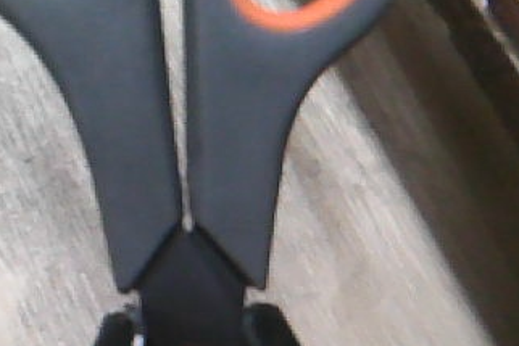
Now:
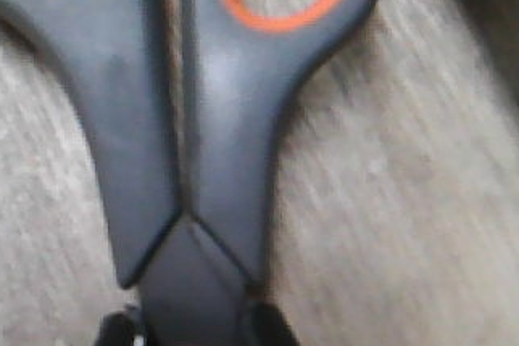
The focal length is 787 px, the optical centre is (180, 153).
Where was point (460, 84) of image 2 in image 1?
[340, 117]
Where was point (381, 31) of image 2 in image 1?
hidden
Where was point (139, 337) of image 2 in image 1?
on the gripper
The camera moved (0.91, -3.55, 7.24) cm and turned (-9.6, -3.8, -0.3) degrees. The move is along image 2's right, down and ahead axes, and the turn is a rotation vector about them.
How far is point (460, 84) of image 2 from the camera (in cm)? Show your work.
In image 1: (340, 117)
Lens distortion: small
With the camera's turn undone = (340, 117) rotated by (9.6, 3.8, 0.3) degrees = (400, -18)
Shift in y = -18 - 84 = -102 px
Pixels from centre = -18 - 153 = -171 px
Depth = (focal length * move down - pixels from centre * move ahead) / shift = (787 * (-3.55) - (-171) * 7.24) / (-102) = (-2793.85 - (-1238.04)) / (-102) = -1555.81 / (-102) = 15.3 cm
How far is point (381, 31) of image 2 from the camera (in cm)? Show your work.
In image 1: hidden, so can't triangulate
Depth by eye ≈ 15.1 cm
